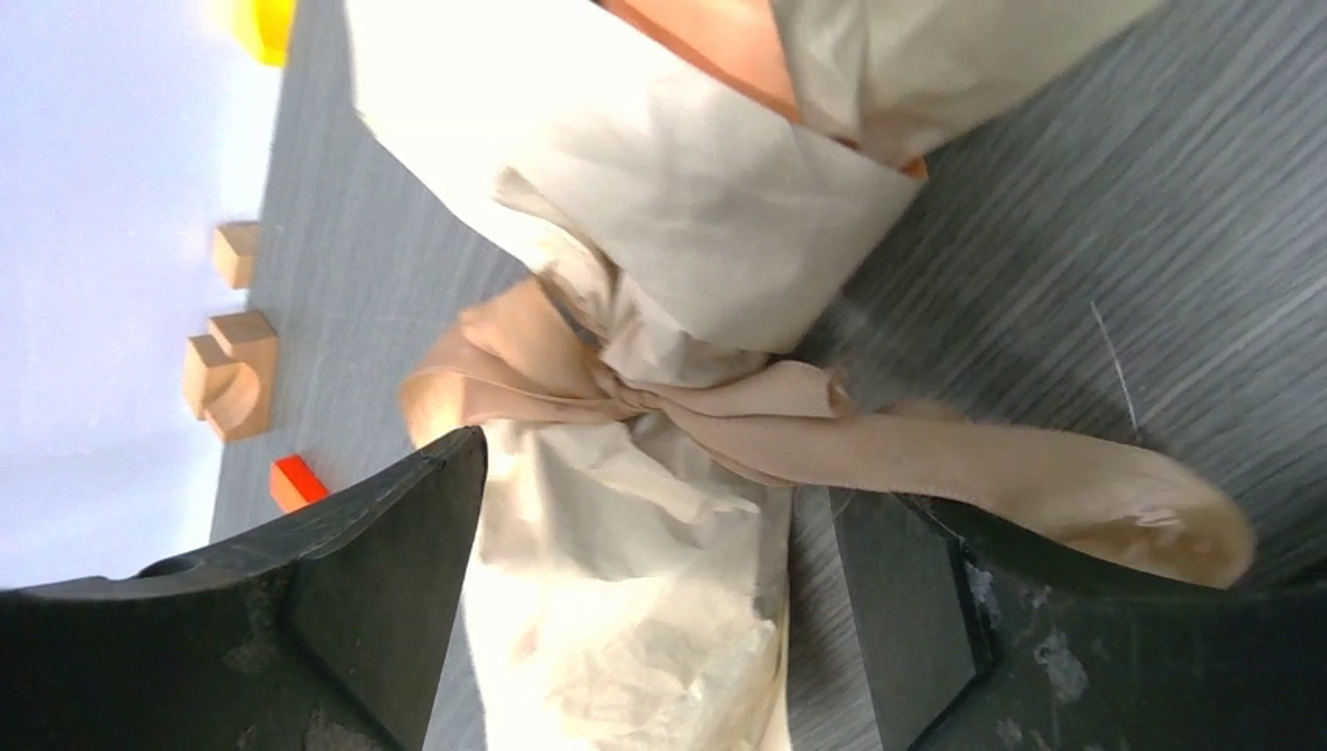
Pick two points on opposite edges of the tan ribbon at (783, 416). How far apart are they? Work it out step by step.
Physical span: about 17.1 cm
Opposite edges: (430, 353), (1226, 496)
Span in the image = sqrt((1226 - 430)^2 + (496 - 353)^2) = 809 px
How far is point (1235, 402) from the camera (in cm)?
12.7
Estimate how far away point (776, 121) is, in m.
0.093
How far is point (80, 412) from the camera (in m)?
0.394
